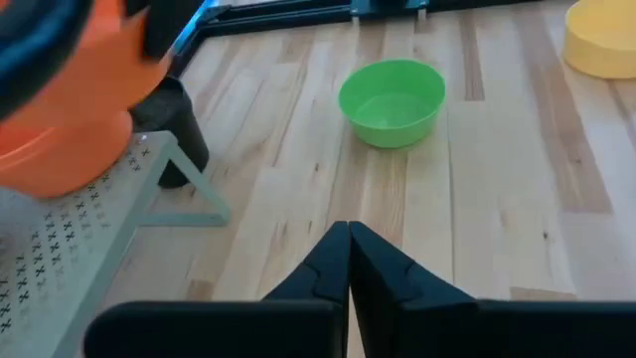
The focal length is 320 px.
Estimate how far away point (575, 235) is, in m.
0.28
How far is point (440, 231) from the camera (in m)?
0.31
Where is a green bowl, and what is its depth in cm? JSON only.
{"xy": [394, 92], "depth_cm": 42.0}
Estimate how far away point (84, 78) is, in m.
0.15
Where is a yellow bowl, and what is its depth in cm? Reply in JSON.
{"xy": [599, 53], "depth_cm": 35.5}
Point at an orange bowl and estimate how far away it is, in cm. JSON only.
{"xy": [54, 158], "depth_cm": 20.7}
